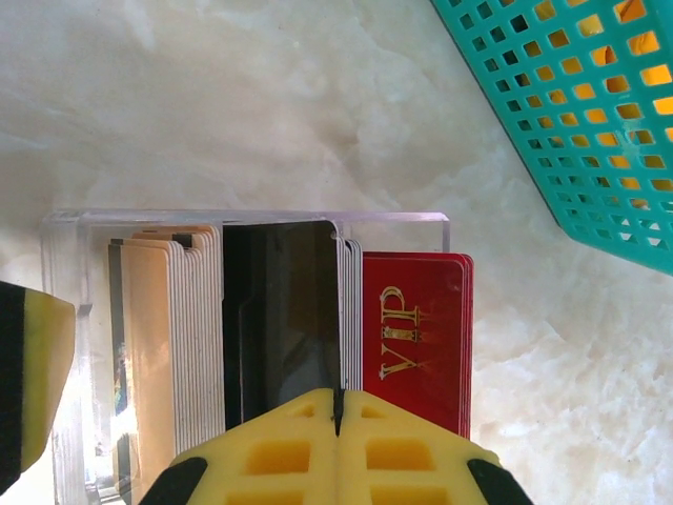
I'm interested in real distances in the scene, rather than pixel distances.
1. What's the as-the-crow-flies distance from point x=83, y=101 to point x=270, y=416?
My estimate is 0.128 meters.
2. Looking at this photo, would you say point x=325, y=112 is nearer to the camera than point x=314, y=473? (Y/N)
N
3. Say the depth of point x=658, y=267.
I'd say 0.181 meters.
4. Taking depth into account, what's the distance between point x=325, y=112 and point x=627, y=197?
Best guess: 0.129 meters.
5. Is it more than 0.05 meters from the camera to point x=270, y=416? (Y/N)
Y
6. Estimate depth: point x=83, y=101.
Somewhere near 0.140 meters.
